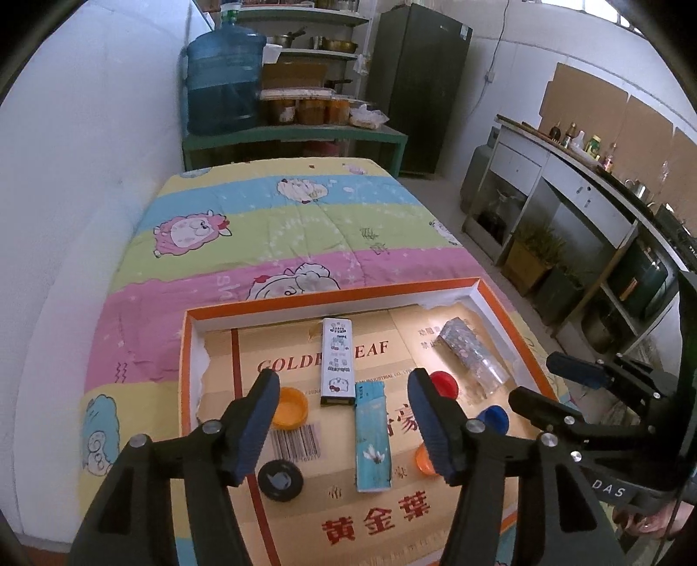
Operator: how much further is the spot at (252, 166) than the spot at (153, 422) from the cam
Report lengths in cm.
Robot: about 33.5 centimeters
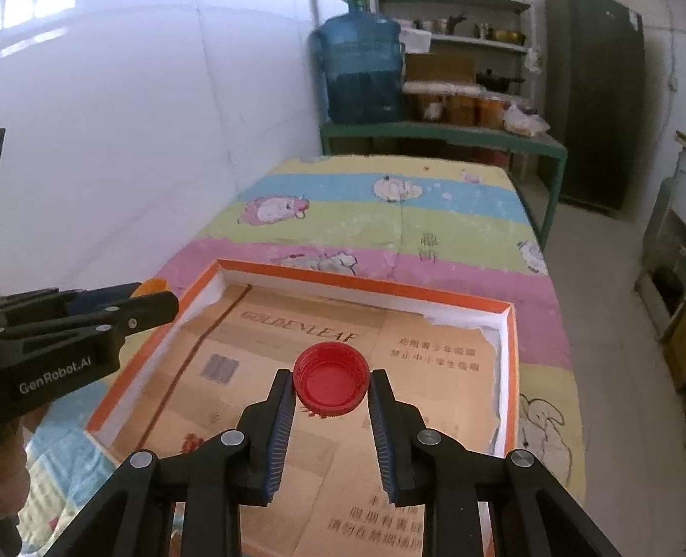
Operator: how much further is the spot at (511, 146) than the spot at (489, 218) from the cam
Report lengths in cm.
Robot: about 37.3 centimeters
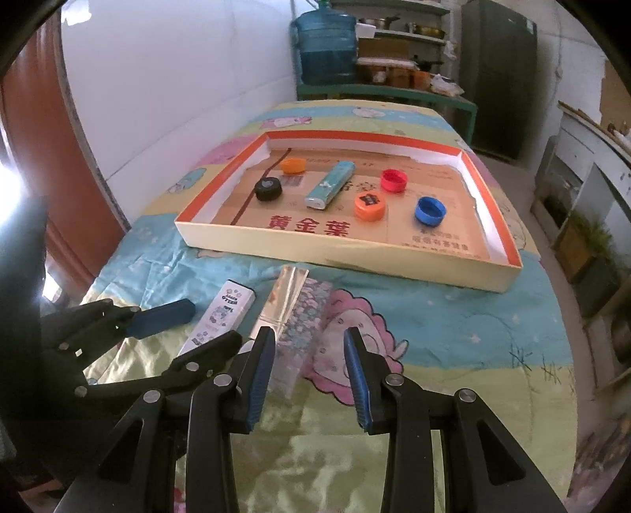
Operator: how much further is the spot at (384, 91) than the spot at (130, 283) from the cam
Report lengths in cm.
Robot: about 58.8 centimeters
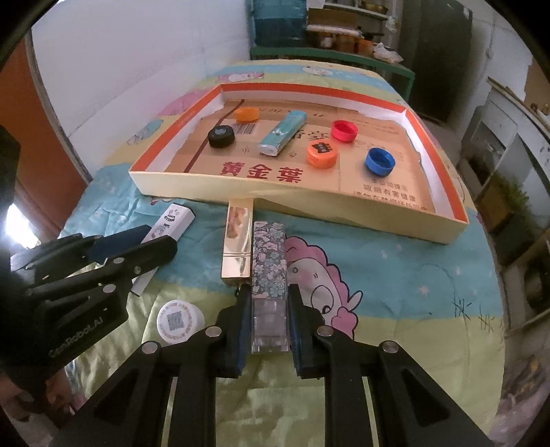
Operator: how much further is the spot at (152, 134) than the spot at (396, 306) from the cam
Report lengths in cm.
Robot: about 13.6 centimeters
